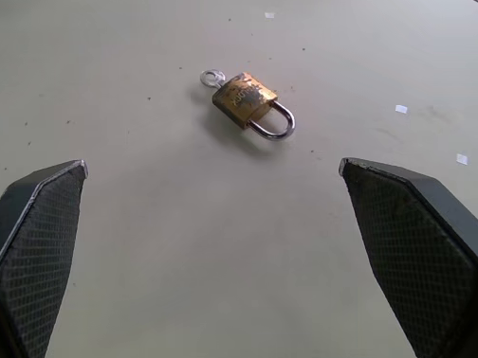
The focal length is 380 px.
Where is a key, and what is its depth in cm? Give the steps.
Pixel: (211, 76)
Edges: (200, 79), (225, 79)
Size in the image = 225 - 200 = 25 px
Physical size ≈ 1.4 cm
Distance = focal length * physical size / size in the image = 380 * 1.4 / 25 = 21.3 cm
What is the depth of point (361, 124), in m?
0.186
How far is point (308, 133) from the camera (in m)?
0.185
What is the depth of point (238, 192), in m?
0.169
